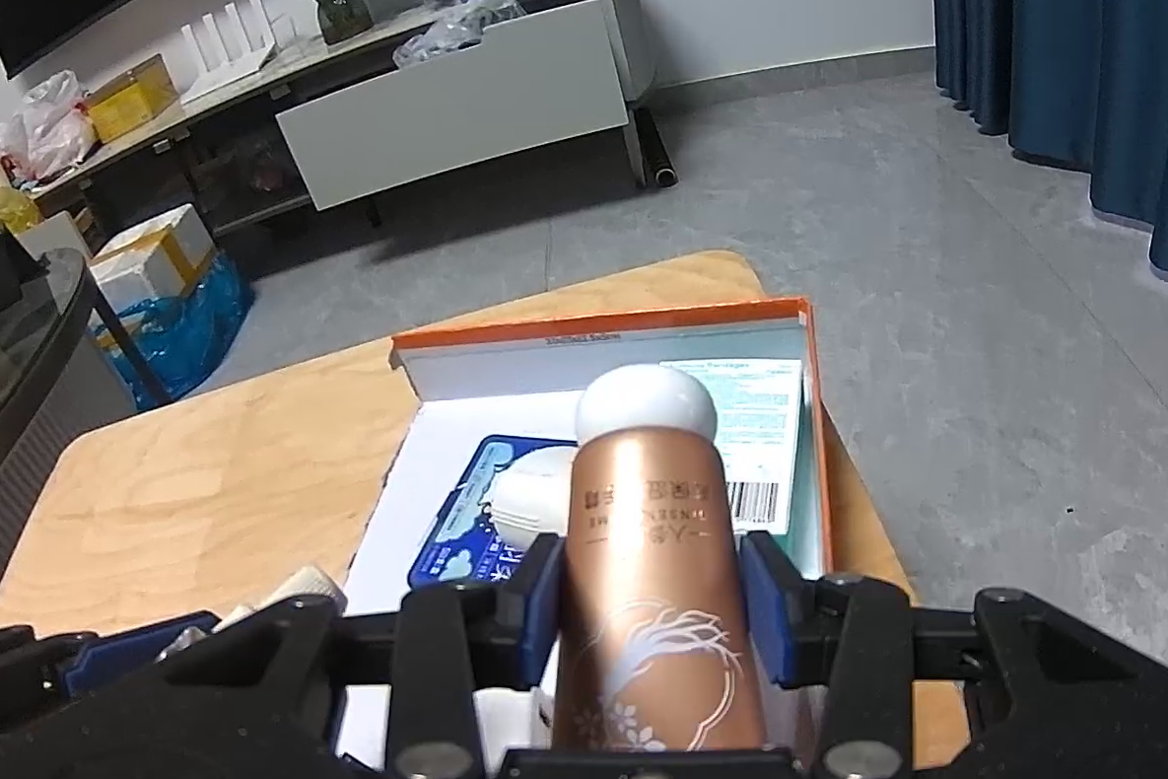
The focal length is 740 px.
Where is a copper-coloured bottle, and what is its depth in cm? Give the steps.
Location: (654, 559)
Endpoints: (565, 558), (736, 558)
Size in pixels = 736 − 565 = 171 px
Physical size ≈ 3.1 cm
Depth = focal length × physical size / size in pixels = 740 × 3.1 / 171 = 13.4 cm
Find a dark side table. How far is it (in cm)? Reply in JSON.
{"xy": [27, 351], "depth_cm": 53.9}
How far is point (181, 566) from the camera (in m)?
0.360
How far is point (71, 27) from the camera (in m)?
1.247
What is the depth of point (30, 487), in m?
0.524
